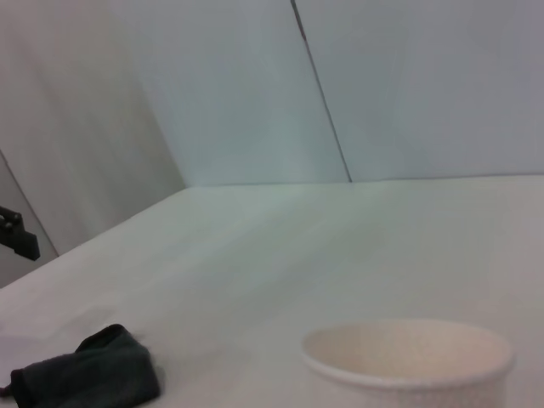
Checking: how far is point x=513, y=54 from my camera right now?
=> 42.5 centimetres.
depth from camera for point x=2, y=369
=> 47.8 centimetres.
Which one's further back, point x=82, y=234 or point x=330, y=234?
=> Point x=82, y=234.
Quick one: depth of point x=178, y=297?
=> 49.9 centimetres.
